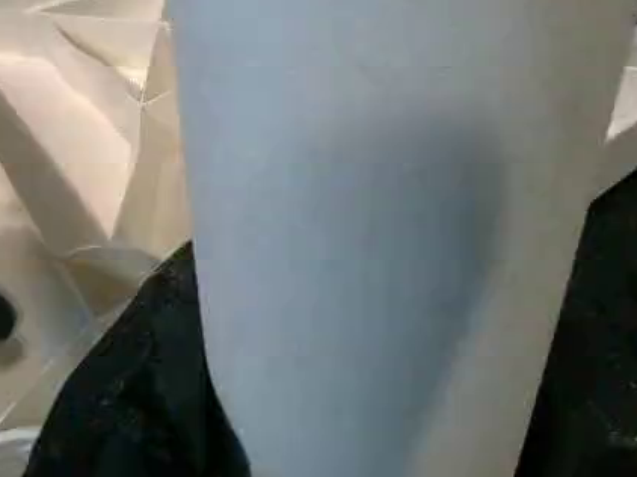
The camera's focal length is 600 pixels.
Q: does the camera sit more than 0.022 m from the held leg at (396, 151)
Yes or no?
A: Yes
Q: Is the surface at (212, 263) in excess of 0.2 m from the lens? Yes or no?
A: No
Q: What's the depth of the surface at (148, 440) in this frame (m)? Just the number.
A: 0.064
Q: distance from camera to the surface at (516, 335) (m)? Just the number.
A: 0.061
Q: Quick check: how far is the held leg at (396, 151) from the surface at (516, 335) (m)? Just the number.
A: 0.025
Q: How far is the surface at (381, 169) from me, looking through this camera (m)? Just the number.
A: 0.049
